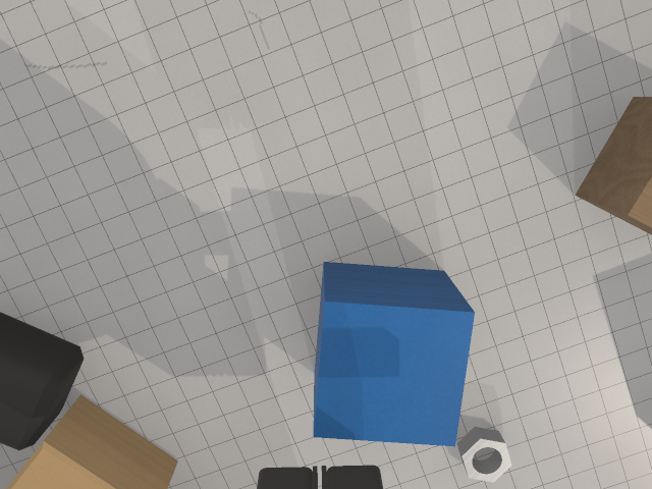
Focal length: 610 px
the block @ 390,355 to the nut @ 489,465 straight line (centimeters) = 6.6
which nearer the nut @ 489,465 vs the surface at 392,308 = surface at 392,308
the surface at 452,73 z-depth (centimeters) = 15.4
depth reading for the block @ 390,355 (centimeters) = 13.6
